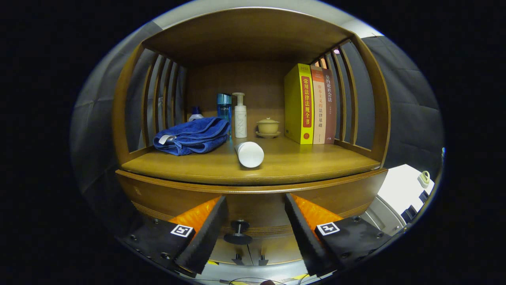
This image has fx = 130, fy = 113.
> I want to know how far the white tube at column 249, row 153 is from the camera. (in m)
0.178 m.
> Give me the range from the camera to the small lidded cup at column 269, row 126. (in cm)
42.0 cm.
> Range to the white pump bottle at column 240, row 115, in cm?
44.2 cm.
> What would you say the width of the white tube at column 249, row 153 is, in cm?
3.7 cm.
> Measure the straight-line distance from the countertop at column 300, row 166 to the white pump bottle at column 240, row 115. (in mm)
324 mm.
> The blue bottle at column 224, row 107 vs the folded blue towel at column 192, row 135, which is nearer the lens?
The folded blue towel.
